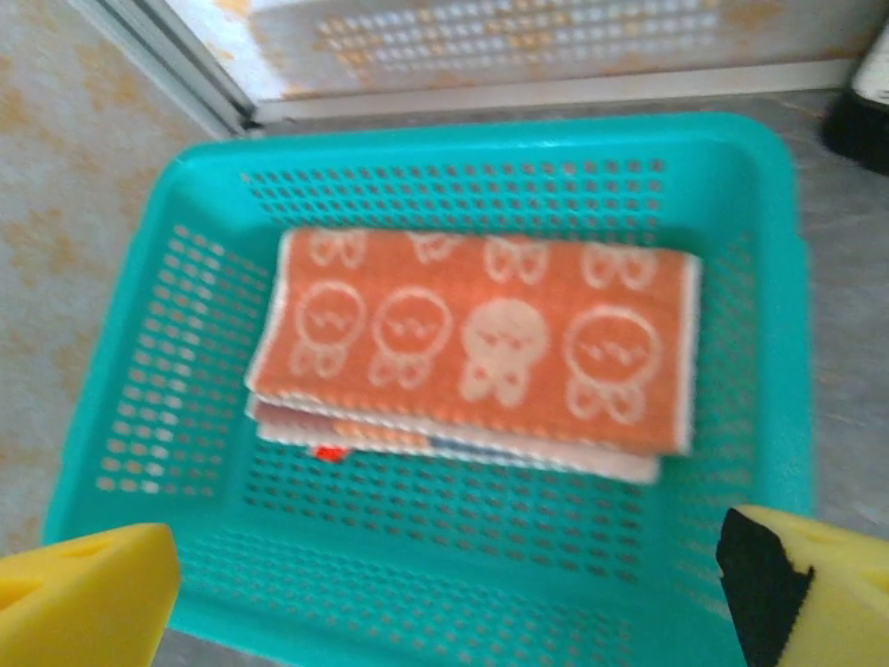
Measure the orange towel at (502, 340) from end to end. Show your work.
Actual span ≈ 25.9 cm
Edges: (267, 326), (692, 353)
Span in pixels = √((692 - 267)² + (353 - 326)²) = 426 px
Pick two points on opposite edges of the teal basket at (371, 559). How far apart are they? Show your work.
Actual span ≈ 35.5 cm
Edges: (84, 390), (809, 390)
Span in pixels = 809 - 84 = 725 px
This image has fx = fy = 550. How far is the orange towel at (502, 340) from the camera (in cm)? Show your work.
Distance = focal length × actual span / span in pixels = 550 × 25.9 / 426 = 33.4 cm
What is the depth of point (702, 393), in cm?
27.1
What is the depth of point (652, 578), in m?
0.287
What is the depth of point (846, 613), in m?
0.064
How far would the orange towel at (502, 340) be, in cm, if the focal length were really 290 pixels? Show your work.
Distance = focal length × actual span / span in pixels = 290 × 25.9 / 426 = 17.6 cm
